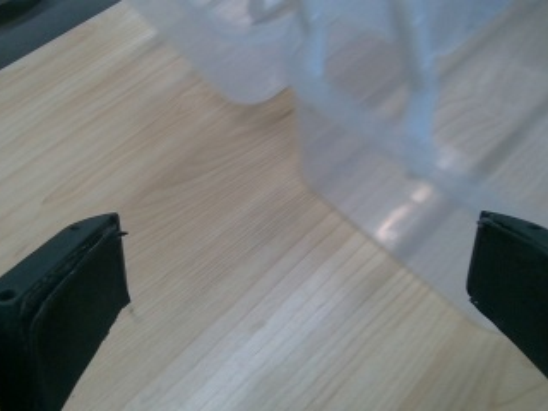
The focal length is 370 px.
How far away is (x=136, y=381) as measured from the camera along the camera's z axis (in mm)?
207

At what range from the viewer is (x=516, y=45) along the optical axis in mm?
312

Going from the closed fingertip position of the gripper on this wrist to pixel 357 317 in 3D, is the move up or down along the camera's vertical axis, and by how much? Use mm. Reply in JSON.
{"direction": "down", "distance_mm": 57}

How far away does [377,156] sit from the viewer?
0.268m

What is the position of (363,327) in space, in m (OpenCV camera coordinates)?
(0.051, 0.069, 0.213)

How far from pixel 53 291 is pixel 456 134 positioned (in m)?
0.278

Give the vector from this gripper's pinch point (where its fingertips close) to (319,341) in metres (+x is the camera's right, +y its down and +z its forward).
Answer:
(0.022, 0.069, 0.097)

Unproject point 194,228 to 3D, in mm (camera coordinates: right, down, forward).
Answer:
(-54, 16, 251)

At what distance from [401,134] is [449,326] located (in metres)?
0.136

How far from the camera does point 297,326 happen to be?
0.216m

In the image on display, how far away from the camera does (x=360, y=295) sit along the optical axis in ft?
0.728

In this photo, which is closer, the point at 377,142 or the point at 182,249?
the point at 182,249

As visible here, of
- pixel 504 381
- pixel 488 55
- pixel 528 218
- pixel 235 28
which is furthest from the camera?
pixel 235 28

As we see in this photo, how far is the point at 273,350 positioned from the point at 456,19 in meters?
0.318

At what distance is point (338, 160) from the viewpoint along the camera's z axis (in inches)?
10.61

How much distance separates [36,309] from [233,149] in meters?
0.230

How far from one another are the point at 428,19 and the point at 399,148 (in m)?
0.149

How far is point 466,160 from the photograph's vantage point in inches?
10.29

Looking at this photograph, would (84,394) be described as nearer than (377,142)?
Yes

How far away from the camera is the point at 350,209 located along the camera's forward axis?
0.817ft

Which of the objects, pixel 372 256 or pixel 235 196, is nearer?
pixel 372 256

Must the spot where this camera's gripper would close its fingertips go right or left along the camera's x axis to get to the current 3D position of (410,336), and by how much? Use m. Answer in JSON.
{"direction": "right", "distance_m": 0.071}

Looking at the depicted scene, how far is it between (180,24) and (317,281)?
28.6 centimetres

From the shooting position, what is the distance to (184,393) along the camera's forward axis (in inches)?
7.96

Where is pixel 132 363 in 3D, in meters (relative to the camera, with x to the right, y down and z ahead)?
(-0.082, 0.092, 0.212)

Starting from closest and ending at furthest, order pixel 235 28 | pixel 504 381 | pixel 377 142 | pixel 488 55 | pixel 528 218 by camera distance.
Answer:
pixel 504 381 → pixel 528 218 → pixel 377 142 → pixel 488 55 → pixel 235 28

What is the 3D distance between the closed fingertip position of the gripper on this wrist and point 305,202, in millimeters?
142
